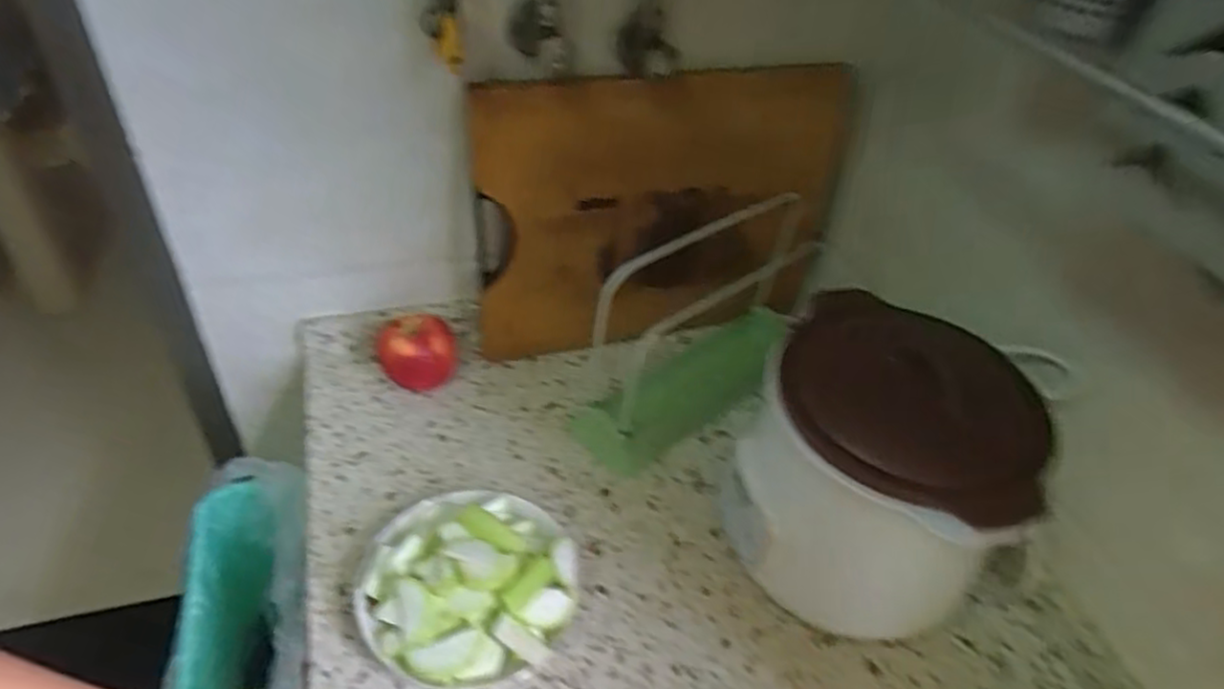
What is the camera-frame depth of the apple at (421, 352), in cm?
75.6
